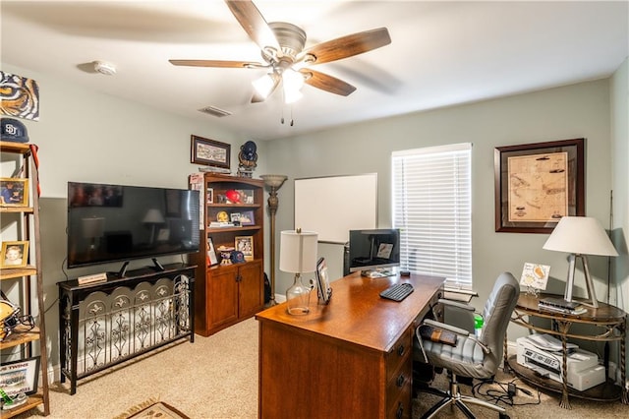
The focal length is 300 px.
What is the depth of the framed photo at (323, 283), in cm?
197.2
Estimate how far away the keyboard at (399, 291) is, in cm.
225.5
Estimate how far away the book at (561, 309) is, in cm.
222.9
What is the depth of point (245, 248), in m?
4.04
